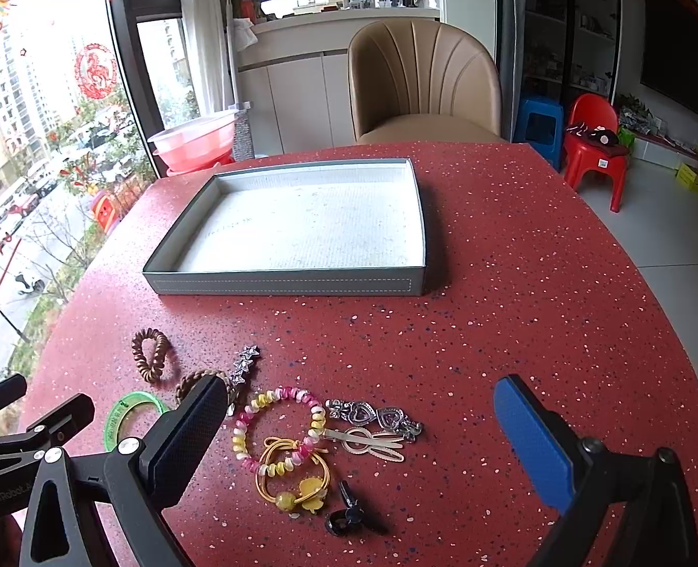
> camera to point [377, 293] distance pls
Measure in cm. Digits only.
28.0
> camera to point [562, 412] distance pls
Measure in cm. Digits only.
18.4
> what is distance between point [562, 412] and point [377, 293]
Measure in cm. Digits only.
18.8
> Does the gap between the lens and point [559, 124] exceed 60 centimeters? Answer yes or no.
yes
